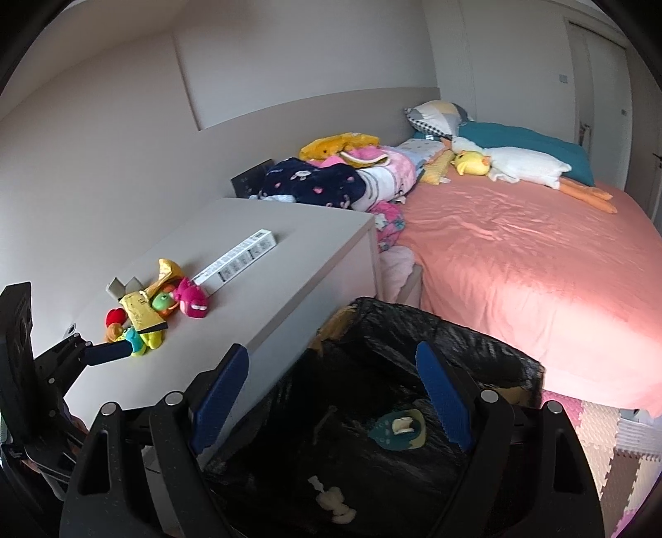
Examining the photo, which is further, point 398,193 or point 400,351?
point 398,193

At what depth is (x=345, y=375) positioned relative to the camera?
0.39 m

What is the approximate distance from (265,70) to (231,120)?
0.23m

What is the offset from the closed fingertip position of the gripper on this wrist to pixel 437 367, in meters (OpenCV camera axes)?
(0.041, -0.001, -0.037)

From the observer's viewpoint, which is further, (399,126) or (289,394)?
(399,126)

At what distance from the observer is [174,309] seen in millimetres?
325

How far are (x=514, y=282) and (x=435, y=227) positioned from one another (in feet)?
1.10

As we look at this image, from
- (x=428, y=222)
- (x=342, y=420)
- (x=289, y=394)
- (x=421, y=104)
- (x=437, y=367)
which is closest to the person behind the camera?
(x=437, y=367)

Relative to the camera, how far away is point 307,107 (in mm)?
802

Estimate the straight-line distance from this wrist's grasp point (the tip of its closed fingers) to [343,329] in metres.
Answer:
0.27

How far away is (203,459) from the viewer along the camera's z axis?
22.9cm

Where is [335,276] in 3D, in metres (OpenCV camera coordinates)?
(0.004, -0.005, 0.365)

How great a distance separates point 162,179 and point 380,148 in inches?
30.64

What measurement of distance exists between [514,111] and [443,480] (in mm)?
2887

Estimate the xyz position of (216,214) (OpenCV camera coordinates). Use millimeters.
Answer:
(-291, -163, 576)

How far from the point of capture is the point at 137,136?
40.4 centimetres

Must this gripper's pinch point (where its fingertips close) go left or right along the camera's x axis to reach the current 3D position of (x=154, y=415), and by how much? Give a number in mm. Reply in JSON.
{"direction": "left", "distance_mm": 59}

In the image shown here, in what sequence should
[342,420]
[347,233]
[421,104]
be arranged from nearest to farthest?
[347,233]
[342,420]
[421,104]

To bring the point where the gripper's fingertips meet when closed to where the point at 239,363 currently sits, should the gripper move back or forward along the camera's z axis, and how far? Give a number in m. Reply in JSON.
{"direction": "back", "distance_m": 0.026}

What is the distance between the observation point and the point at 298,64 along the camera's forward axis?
2.268ft

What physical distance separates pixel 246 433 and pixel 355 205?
585mm

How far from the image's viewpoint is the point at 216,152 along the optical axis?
0.60m

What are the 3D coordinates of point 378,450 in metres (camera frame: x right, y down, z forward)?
(0.082, 0.306, 0.375)

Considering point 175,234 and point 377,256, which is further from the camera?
point 175,234

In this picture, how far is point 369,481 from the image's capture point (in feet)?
1.08

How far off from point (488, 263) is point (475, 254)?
5.5cm

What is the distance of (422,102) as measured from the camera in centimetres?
161.9
